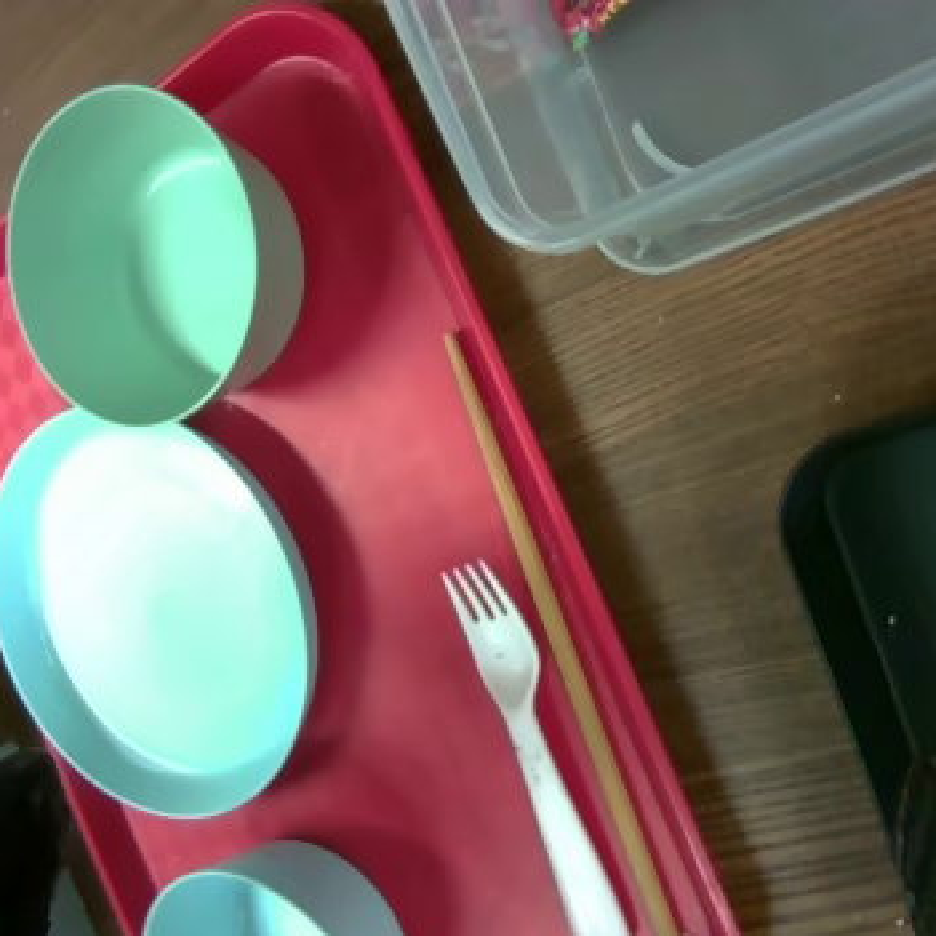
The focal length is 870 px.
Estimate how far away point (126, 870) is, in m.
0.424
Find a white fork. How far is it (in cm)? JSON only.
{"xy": [502, 644], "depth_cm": 31.2}
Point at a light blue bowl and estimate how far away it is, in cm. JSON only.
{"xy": [308, 905], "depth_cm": 33.3}
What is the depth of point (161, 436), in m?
0.359
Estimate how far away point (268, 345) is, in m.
0.310
